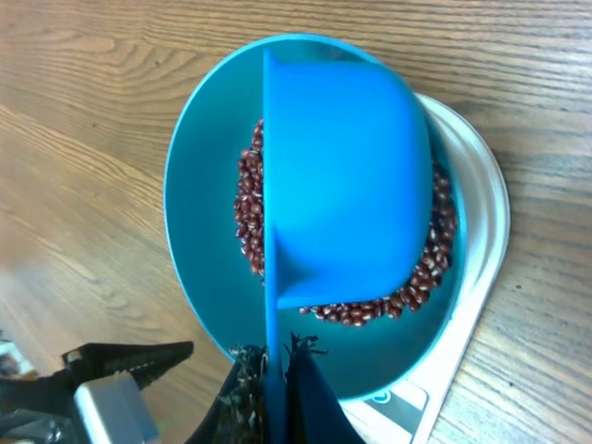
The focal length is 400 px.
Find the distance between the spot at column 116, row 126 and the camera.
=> 42.8cm.
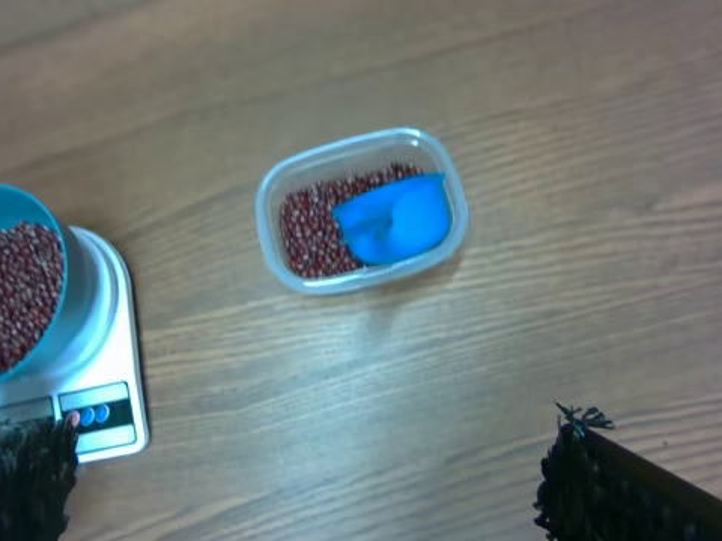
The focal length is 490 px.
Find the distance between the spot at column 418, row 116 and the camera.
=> 47.7cm.
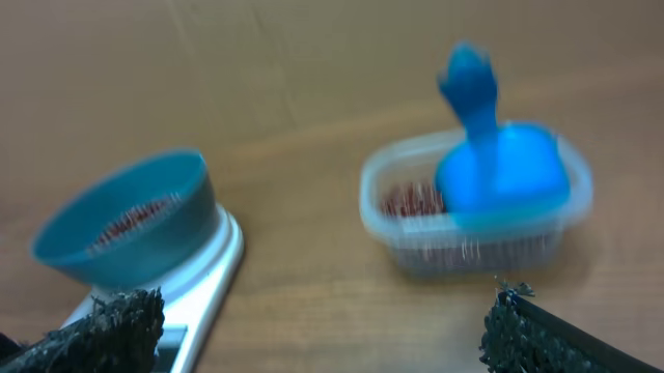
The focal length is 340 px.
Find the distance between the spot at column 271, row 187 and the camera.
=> 47.4cm.
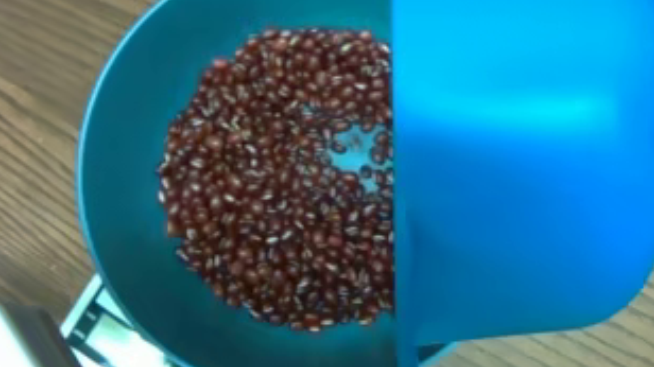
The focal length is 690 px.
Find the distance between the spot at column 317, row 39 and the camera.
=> 30.5cm.
